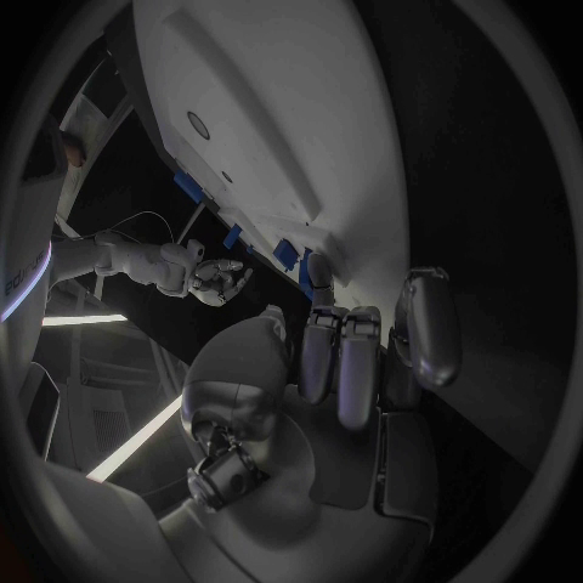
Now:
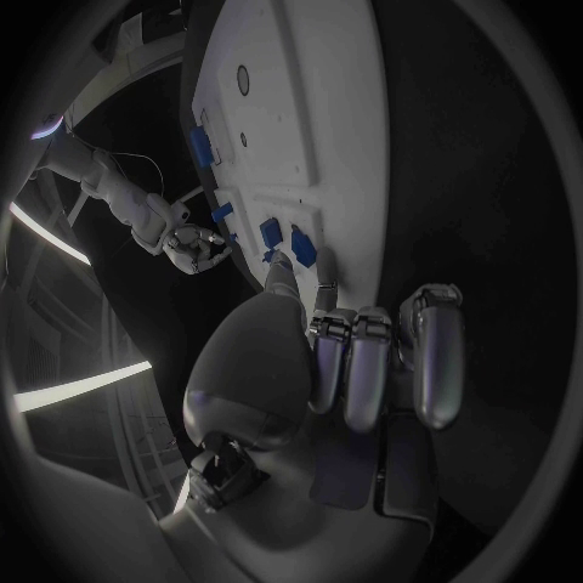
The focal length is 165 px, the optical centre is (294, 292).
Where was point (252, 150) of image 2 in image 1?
[238, 185]
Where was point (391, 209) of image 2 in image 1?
[412, 230]
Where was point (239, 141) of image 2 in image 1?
[223, 177]
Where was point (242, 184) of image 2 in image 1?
[242, 206]
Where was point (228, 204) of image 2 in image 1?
[236, 226]
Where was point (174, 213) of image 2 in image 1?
[190, 255]
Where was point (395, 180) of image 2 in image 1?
[413, 201]
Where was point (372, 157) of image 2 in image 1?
[380, 187]
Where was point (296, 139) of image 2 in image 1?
[282, 178]
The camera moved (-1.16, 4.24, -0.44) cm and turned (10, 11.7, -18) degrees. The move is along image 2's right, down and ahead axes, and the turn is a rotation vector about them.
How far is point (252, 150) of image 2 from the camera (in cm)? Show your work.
Match in image 1: (238, 185)
Lens distortion: too large to triangulate
Estimated depth ≈ 13.4 cm
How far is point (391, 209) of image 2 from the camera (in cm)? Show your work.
Match in image 1: (412, 230)
Lens distortion: too large to triangulate
Estimated depth ≈ 7.9 cm
